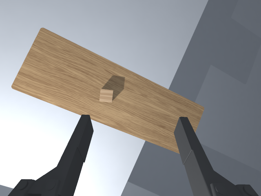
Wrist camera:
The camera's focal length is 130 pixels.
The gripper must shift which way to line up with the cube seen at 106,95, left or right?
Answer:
left
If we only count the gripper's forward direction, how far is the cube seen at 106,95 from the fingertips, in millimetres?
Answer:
237
